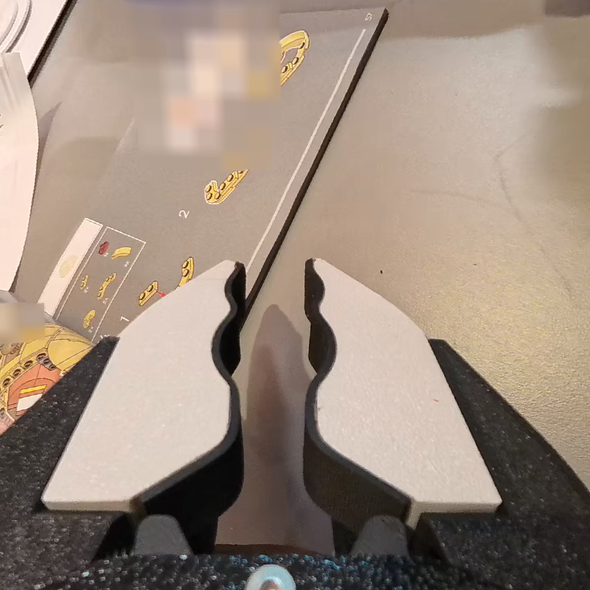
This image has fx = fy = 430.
pixel (529, 444) distance to camera: 7 centimetres
pixel (322, 268) distance to camera: 12 centimetres
pixel (536, 242) distance to camera: 13 centimetres
pixel (355, 388) distance to camera: 8 centimetres
pixel (582, 251) distance to camera: 13 centimetres
pixel (343, 85) distance to camera: 18 centimetres
